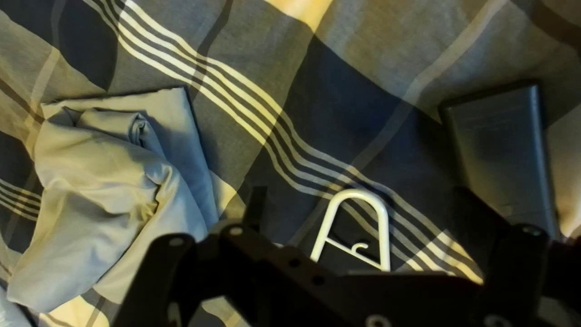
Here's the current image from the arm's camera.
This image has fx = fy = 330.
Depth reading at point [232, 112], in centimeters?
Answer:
Approx. 27.1 centimetres.
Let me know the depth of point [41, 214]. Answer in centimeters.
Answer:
Approx. 32.0 centimetres.
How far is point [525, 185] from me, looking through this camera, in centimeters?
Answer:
Approx. 20.0 centimetres.
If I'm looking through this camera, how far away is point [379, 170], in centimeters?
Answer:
Approx. 23.3 centimetres.
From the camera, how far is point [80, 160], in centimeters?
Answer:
Approx. 28.0 centimetres.
